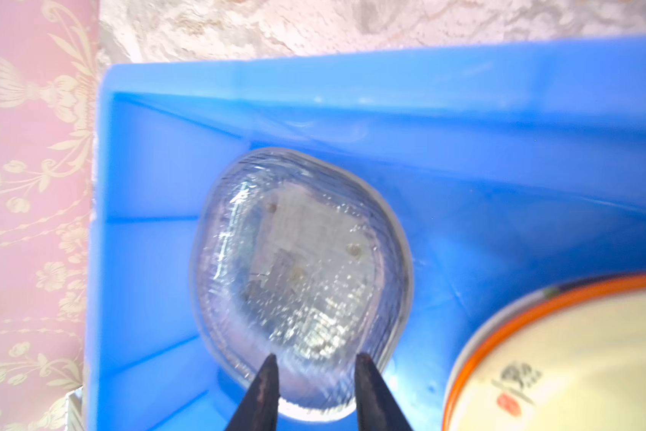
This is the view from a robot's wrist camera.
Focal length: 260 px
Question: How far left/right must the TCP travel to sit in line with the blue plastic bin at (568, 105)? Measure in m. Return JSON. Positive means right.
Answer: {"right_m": 0.041}

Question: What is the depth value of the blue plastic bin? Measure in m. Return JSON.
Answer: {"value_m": 0.041}

